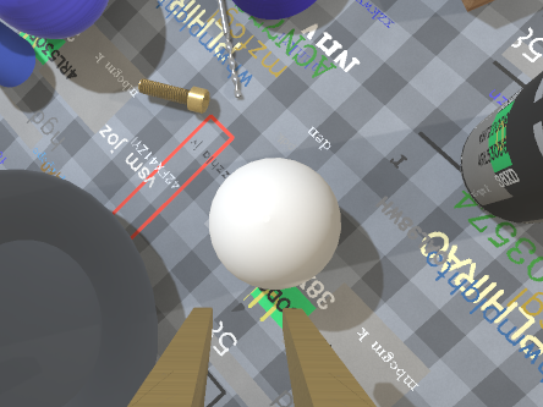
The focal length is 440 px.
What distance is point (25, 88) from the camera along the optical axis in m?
0.244

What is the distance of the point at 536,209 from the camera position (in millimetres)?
169

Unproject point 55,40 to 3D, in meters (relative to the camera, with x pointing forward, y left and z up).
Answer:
(0.245, 0.125, 0.094)

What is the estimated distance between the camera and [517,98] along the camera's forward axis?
0.516ft

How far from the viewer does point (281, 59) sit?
0.228 meters

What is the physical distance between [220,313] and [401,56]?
0.155 meters

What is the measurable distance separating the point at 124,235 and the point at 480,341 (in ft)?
0.561

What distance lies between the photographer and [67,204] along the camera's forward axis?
0.216 meters

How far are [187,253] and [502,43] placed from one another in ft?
0.598

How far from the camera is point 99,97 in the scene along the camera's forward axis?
23.8 cm

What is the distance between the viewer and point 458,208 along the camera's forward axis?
21.1cm

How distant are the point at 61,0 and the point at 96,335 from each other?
164 millimetres

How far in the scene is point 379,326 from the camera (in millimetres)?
209

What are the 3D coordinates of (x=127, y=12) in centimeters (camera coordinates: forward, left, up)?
(24.1, 8.1, 10.7)
